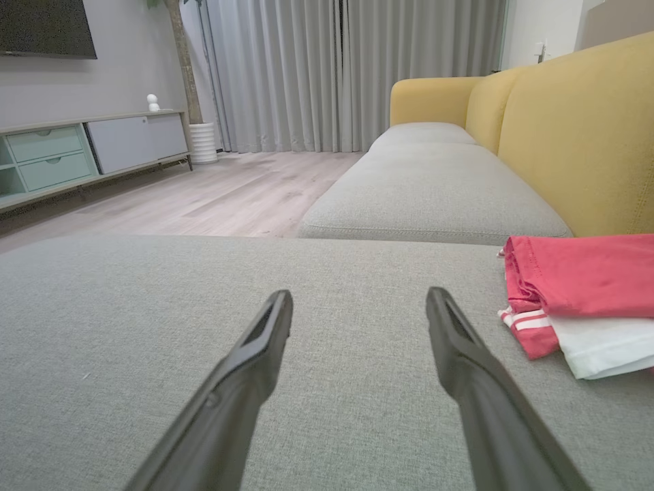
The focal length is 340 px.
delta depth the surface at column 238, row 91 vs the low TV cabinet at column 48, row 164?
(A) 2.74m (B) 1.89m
B
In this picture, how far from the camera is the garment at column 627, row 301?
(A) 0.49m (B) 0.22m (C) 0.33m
B
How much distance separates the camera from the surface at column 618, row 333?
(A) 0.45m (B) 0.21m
B
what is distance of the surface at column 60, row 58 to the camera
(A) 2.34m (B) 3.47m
A
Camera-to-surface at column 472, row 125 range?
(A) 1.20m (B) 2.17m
B
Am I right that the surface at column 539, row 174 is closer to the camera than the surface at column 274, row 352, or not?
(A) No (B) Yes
A
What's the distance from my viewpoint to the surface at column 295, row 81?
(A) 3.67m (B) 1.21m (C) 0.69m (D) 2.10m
A
